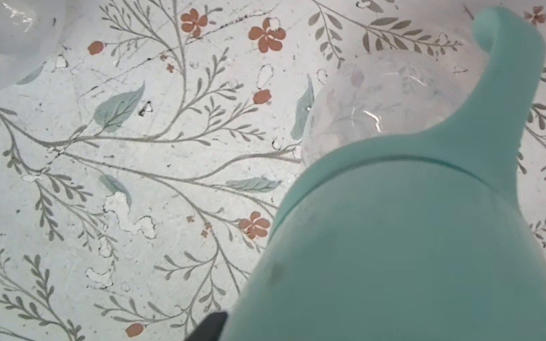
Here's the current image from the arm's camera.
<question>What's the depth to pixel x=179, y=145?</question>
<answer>26.2 centimeters.</answer>
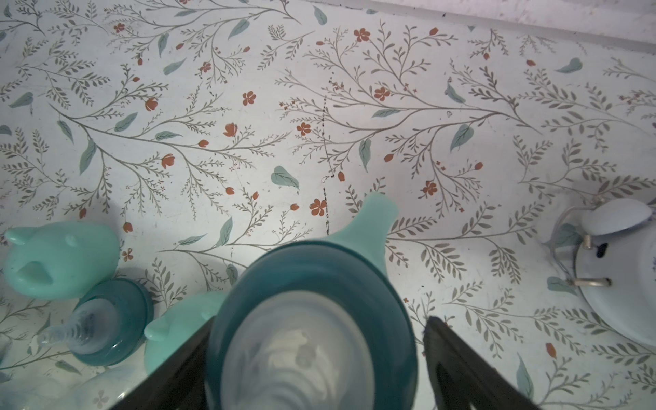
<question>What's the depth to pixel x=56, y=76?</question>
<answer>29.1 centimeters.</answer>
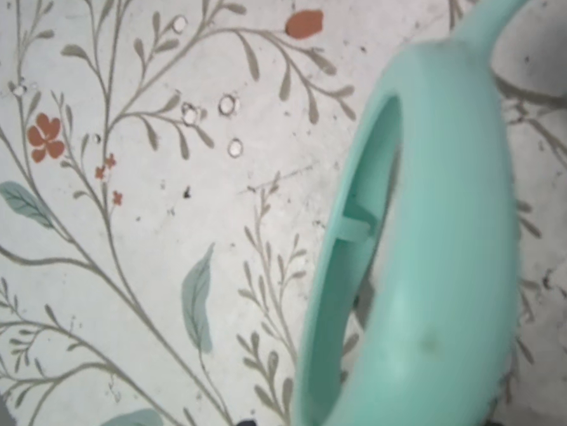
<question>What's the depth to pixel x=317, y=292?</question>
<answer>10.8 centimeters.</answer>
